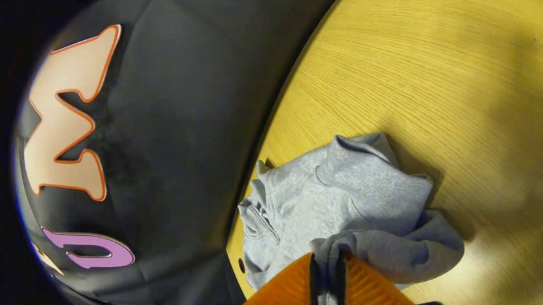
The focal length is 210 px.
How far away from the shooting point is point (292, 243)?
0.265 m

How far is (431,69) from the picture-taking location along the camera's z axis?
0.455ft

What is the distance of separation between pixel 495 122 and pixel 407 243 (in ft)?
0.420

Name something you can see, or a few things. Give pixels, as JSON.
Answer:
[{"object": "sweatshirt", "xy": [339, 203]}]

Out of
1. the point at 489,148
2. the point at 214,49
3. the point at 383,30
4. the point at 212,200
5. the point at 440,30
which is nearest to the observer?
the point at 489,148

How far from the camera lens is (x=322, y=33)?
310 millimetres

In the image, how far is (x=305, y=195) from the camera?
246 millimetres

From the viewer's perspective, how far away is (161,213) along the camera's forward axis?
0.435 metres

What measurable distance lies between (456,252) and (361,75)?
9.31 inches

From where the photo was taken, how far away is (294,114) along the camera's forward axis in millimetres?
345

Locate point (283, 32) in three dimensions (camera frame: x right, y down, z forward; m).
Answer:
(0.005, -0.237, 0.308)

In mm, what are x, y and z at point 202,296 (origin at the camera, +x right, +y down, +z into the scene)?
(-333, 624, 615)

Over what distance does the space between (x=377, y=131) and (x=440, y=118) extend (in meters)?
0.070

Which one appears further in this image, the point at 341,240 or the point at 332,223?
the point at 332,223

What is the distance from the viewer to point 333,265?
0.114 meters

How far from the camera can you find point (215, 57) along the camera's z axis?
0.303 meters

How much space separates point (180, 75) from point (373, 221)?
0.354 m

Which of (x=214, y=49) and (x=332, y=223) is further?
(x=214, y=49)
